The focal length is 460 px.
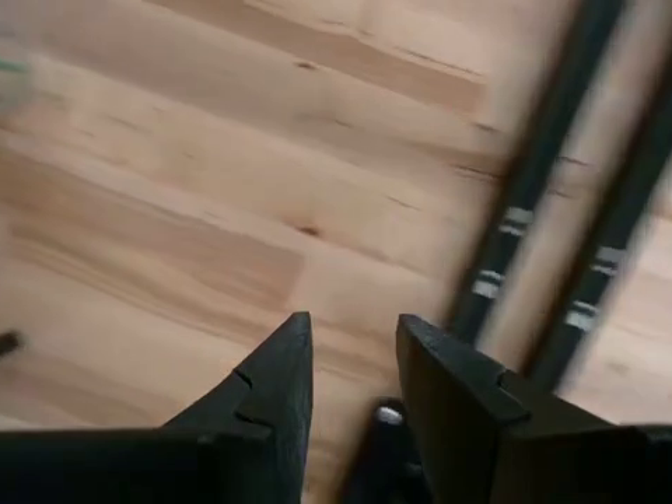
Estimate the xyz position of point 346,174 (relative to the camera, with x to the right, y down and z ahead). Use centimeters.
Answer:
(0.6, -4.3, 25.3)

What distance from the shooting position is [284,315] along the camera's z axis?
10.57 inches

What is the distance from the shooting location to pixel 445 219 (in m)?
0.259

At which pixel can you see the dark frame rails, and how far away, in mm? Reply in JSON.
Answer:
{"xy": [627, 202], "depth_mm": 246}

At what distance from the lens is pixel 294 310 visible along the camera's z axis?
0.268 m

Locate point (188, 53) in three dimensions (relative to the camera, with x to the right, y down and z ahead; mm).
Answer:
(-79, -106, 237)

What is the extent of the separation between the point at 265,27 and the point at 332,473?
26.9cm

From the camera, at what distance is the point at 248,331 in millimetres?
270

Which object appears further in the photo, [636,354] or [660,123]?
[636,354]

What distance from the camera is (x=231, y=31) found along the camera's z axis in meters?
0.235

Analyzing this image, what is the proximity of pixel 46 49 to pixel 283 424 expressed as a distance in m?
0.263

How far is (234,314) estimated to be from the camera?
26.8 centimetres

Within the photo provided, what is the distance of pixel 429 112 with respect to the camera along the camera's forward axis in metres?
0.246

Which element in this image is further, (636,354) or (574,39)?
(636,354)

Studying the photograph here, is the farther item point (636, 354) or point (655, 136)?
point (636, 354)

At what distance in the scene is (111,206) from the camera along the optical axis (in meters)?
0.254

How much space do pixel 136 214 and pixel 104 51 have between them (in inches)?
3.50

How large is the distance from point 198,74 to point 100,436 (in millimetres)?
239
